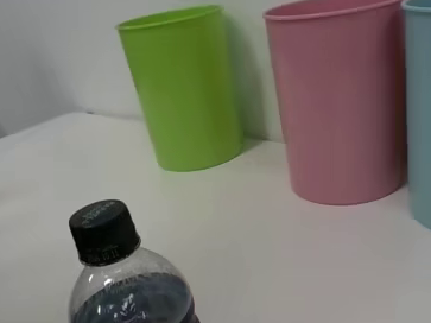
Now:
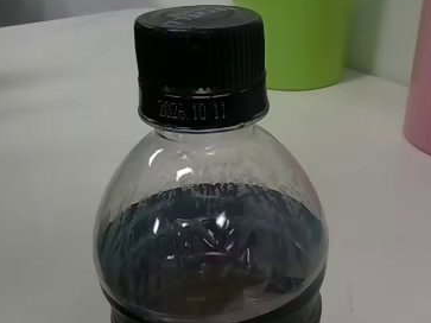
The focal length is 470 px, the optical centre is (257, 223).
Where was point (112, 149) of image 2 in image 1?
[67, 251]
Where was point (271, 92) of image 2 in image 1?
[188, 173]
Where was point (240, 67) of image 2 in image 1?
[120, 232]
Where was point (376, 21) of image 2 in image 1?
[260, 100]
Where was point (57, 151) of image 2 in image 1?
[24, 262]
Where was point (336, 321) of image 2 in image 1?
out of view
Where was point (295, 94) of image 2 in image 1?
[207, 171]
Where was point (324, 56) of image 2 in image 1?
[223, 137]
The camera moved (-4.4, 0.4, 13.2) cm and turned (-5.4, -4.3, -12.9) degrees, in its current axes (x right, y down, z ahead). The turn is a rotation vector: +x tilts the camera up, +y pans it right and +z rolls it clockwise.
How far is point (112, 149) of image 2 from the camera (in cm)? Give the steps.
Same point in image 1: (67, 251)
Lens distortion: small
Corrected for the turn = (67, 251) rotated by (5.4, 4.3, 12.9) degrees = (110, 169)
Disparity in y = 169 - 149 = 20 px
Pixels from centre = 169 - 223 = -54 px
Depth = (focal length · move down - pixels from centre · move ahead) / disparity = (470 · 0.4 - (-54) · 13.2) / 20 = (188 - (-712.8)) / 20 = 900.8 / 20 = 45.0 cm
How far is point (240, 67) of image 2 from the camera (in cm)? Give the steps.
Same point in image 1: (120, 232)
Lens distortion: small
Corrected for the turn = (120, 232) rotated by (5.4, 4.3, 12.9) degrees = (163, 162)
Disparity in y = 162 - 67 = 95 px
Pixels from centre = 162 - 223 = -61 px
Depth = (focal length · move down - pixels from centre · move ahead) / disparity = (470 · 0.4 - (-61) · 13.2) / 95 = (188 - (-805.2)) / 95 = 993.2 / 95 = 10.5 cm
